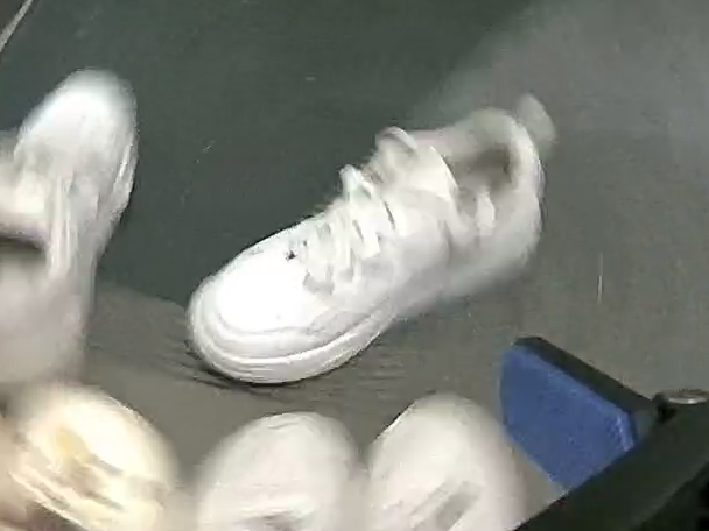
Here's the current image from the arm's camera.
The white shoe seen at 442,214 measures 11.5 centimetres across.
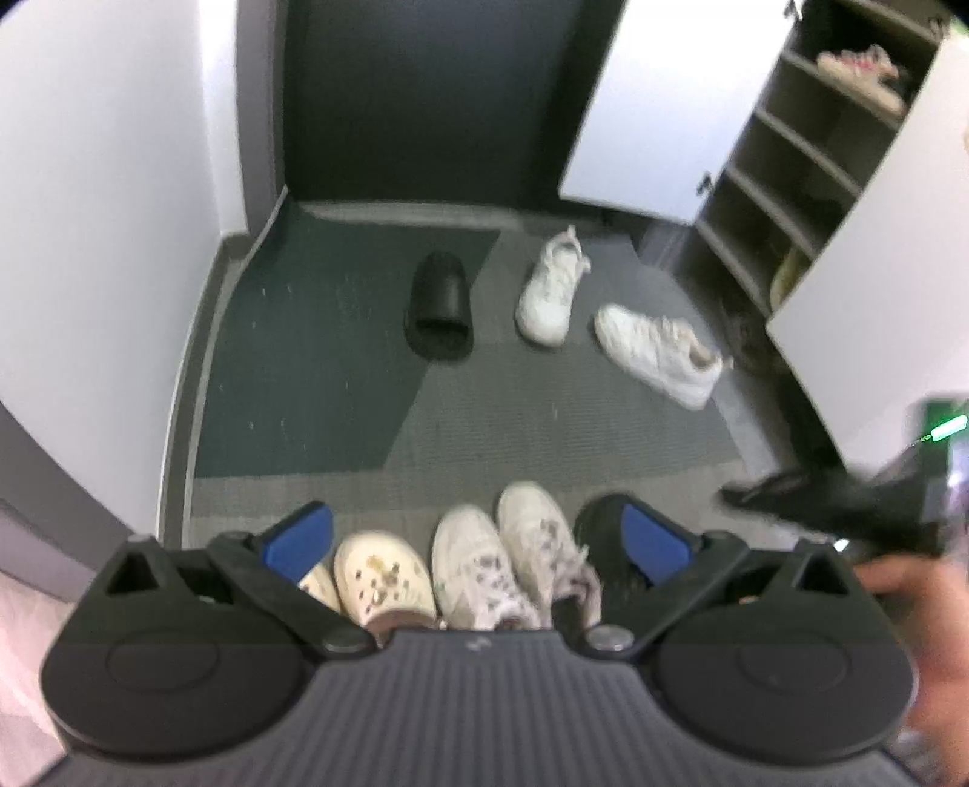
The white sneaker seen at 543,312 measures 9.4 centimetres across.
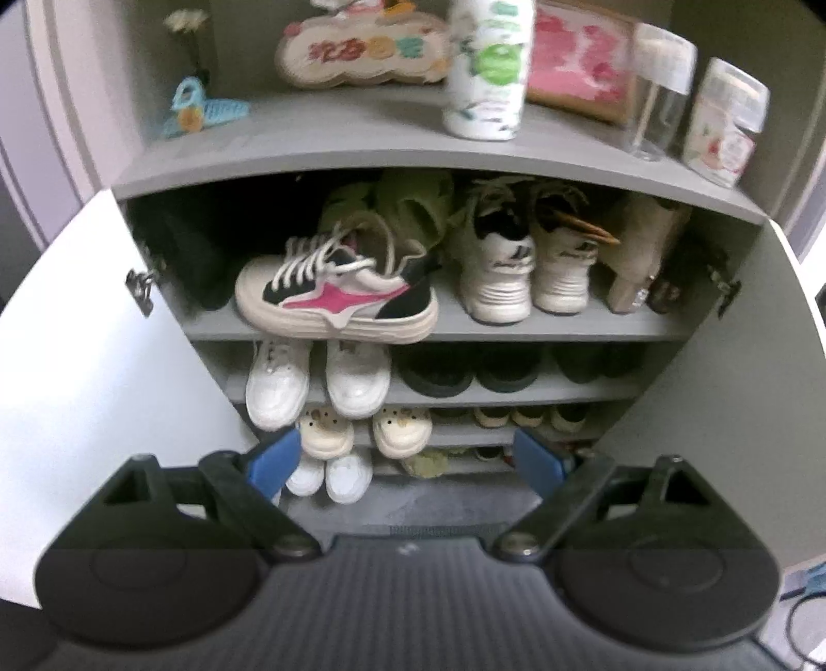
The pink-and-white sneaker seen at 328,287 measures 12.5 centimetres across.
